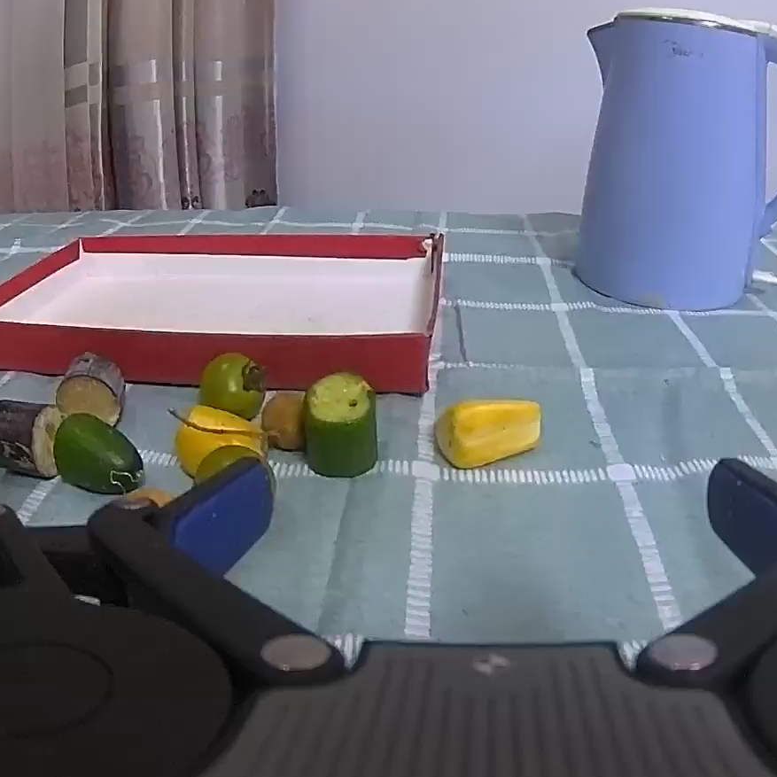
Of the two objects, the cucumber stub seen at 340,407 and the blue kettle, the one that is longer in reality is the blue kettle.
In this photo, the way the red tray seen at 311,306 must go, left or right, to reach the blue kettle is right.
To place the cucumber stub at the blue kettle, the robot would have to move it horizontally to the right in the image.
the depth move for the red tray seen at 311,306 to reach the cucumber stub, relative to the camera, is closer
versus the blue kettle, the cucumber stub in camera depth: closer
Vertical direction in the photo, the blue kettle to the cucumber stub: down.
